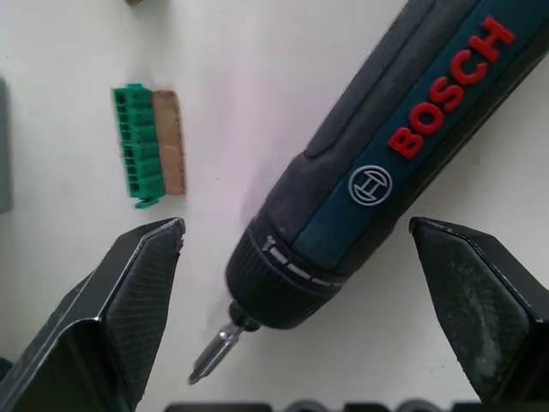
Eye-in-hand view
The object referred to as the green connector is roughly 5 centimetres long.
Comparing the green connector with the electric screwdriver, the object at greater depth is the green connector.
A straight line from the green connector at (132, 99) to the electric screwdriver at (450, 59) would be 12 centimetres long.
